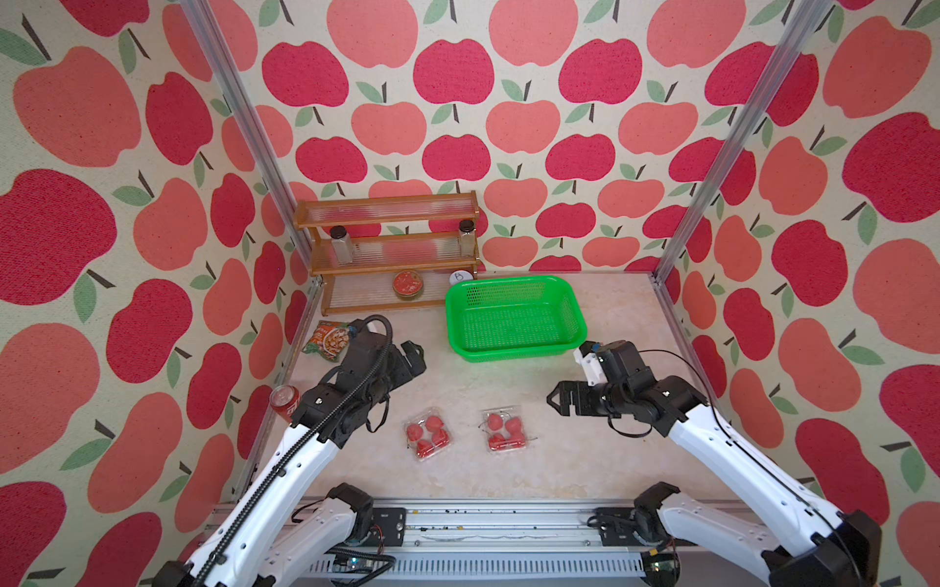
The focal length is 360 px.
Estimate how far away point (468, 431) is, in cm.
88.9
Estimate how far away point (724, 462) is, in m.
0.468
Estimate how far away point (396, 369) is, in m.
0.667
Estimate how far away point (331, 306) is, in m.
1.148
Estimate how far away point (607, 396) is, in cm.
64.5
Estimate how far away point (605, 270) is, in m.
1.265
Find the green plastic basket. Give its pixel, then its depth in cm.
(489, 320), 111.0 cm
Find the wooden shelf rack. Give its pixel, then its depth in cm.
(374, 254), 116.8 cm
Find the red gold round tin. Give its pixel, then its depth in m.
(408, 283), 1.148 m
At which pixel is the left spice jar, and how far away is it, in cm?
(341, 243), 98.9 cm
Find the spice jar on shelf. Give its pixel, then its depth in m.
(467, 240), 1.018 m
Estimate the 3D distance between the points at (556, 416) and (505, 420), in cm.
13.5
